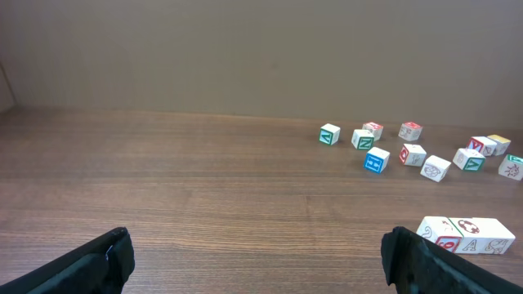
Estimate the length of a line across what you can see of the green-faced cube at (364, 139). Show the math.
True span ≈ 4.0 cm
Opposite edges: (351, 139), (373, 139)
Apparent span = 373 - 351 = 22 px
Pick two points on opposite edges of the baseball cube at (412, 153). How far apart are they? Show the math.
True span ≈ 3.6 cm
Opposite edges: (412, 164), (413, 144)
Apparent span = √((413 - 412)² + (164 - 144)²) = 20 px
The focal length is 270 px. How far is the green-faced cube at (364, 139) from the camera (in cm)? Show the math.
Distance = focal length · true span / apparent span = 270 · 4.0 / 22 = 49.1 cm
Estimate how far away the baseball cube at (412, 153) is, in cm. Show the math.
Distance = focal length · true span / apparent span = 270 · 3.6 / 20 = 48.6 cm
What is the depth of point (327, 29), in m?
0.53
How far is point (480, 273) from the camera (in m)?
0.06
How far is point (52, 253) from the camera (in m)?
0.28
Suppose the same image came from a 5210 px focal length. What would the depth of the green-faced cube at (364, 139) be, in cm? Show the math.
Distance = focal length · true span / apparent span = 5210 · 4.0 / 22 = 947.3 cm
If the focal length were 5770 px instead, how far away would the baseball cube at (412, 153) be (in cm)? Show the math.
Distance = focal length · true span / apparent span = 5770 · 3.6 / 20 = 1038.6 cm
